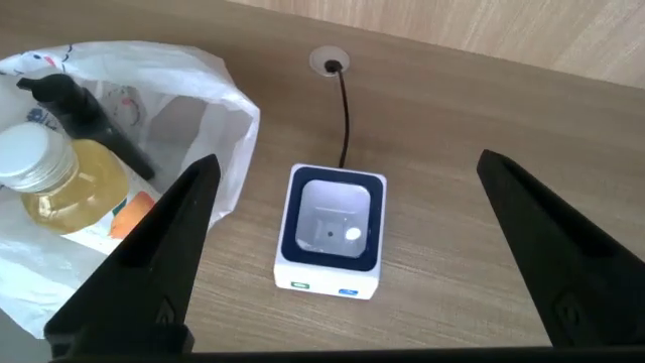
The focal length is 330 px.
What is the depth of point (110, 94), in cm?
38.6
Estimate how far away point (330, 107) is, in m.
0.438
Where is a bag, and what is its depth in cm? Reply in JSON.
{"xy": [202, 111], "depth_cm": 40.3}
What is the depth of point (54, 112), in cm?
27.1
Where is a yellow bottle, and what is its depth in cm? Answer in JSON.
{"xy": [56, 176], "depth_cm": 19.2}
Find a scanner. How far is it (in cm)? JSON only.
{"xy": [334, 234], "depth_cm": 29.1}
